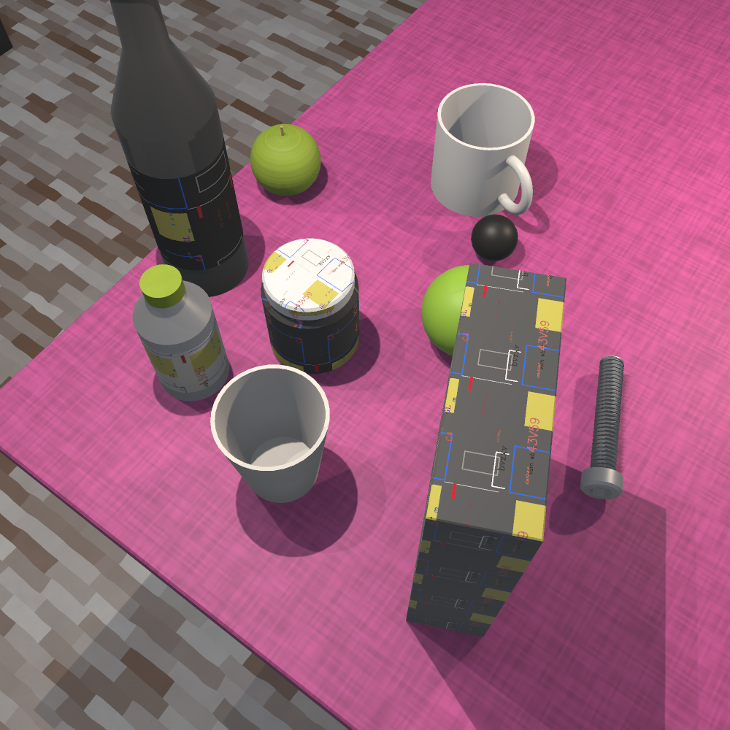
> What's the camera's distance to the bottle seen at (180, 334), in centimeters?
56.9 cm.
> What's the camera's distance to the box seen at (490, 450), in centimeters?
38.6 cm.
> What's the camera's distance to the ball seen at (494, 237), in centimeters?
68.9 cm.
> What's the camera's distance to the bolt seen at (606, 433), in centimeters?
60.5 cm.
